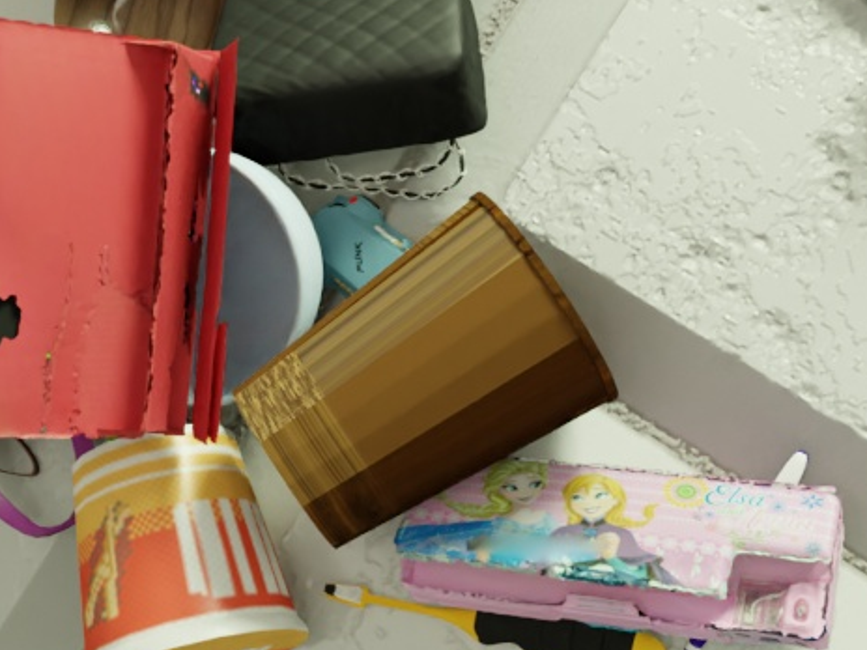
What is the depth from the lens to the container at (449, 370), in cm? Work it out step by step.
Edge pixels: (279, 474), (560, 287)
Actual size across the view ≈ 17.8 cm
Size in the image = √((560 − 279)² + (474 − 287)²) = 338 px
Focal length ≈ 1710 px
Depth = focal length × actual size / size in the image = 1710 × 17.8 / 338 = 90.1 cm
